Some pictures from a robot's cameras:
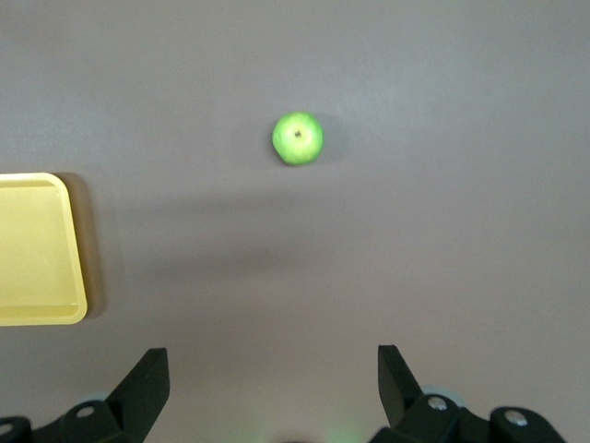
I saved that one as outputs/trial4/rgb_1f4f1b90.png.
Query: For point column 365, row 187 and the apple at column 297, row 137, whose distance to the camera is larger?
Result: point column 365, row 187
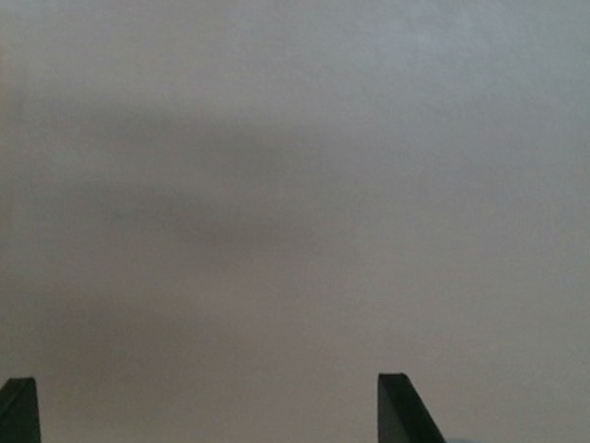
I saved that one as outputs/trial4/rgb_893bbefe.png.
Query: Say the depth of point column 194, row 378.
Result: 591 millimetres
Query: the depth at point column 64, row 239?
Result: 564 millimetres
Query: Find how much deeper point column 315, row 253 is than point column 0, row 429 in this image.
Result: 422 millimetres
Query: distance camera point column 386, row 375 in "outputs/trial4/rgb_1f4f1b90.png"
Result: 134 millimetres
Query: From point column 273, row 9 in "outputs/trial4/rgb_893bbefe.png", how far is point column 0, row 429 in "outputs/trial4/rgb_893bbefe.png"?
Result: 437 millimetres
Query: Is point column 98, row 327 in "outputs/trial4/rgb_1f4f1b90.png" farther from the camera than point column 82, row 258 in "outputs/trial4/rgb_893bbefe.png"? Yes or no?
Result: yes
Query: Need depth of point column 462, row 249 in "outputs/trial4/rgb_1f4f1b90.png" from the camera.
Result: 600 millimetres
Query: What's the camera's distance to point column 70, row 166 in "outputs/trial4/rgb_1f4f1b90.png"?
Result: 594 millimetres
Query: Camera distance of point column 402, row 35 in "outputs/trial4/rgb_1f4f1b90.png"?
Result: 535 millimetres
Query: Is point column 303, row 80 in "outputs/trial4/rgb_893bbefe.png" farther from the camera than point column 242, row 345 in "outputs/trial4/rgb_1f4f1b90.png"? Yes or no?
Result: no
